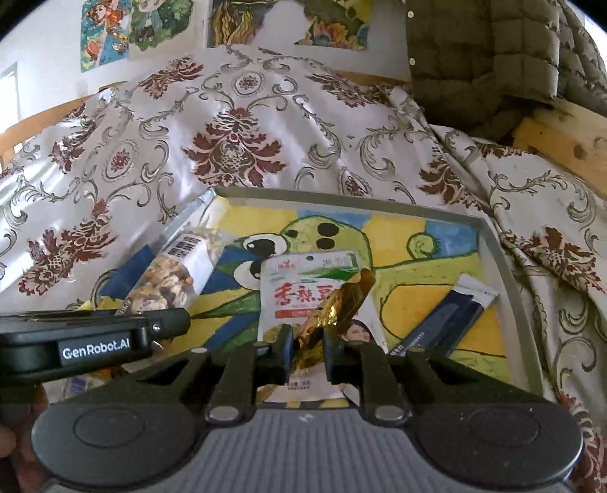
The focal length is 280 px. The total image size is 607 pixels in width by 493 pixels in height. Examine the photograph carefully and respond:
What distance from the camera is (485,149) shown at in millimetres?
401

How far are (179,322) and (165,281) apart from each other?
0.040m

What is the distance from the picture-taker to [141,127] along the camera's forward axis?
0.379 meters

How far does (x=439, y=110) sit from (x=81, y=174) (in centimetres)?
75.7

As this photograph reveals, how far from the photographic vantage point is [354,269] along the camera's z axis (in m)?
0.273

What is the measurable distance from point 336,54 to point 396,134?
54.3 centimetres

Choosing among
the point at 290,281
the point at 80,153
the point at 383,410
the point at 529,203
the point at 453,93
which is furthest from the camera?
the point at 453,93

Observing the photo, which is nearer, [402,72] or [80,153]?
[80,153]

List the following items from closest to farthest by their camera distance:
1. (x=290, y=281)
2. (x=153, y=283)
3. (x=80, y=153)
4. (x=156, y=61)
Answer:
(x=153, y=283) → (x=290, y=281) → (x=80, y=153) → (x=156, y=61)

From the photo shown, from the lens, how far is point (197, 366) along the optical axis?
74 millimetres

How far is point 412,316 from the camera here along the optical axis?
9.06 inches

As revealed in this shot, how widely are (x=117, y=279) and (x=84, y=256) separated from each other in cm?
7.9

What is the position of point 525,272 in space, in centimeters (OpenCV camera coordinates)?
(23.8, 1.0, 23.9)

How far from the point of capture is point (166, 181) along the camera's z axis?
0.355m

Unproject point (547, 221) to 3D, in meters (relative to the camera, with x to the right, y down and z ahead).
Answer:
(0.321, -0.056, 0.271)

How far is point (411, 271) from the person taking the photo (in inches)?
10.71

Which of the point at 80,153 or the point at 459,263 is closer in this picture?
the point at 459,263

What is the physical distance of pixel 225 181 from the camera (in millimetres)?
383

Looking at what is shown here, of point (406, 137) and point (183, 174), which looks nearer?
point (183, 174)

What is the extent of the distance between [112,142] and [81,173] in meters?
0.080

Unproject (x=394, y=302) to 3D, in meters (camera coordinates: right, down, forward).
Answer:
(0.078, 0.035, 0.244)

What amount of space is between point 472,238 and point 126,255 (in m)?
0.404

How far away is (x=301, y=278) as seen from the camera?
26.0cm
